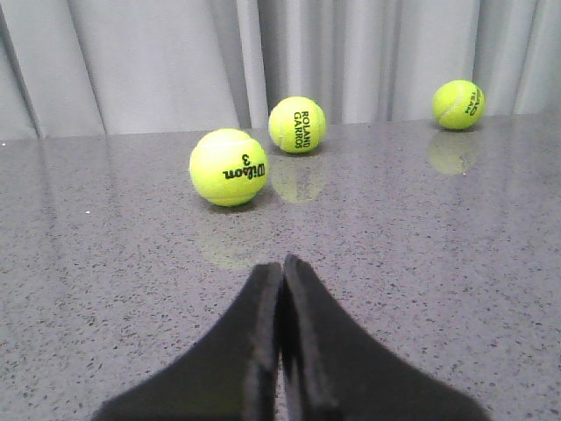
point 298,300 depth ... 9.5 cm
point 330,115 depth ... 66.8 cm
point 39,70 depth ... 60.1 cm
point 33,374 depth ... 21.4 cm
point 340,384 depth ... 6.3 cm
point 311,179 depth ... 44.2 cm
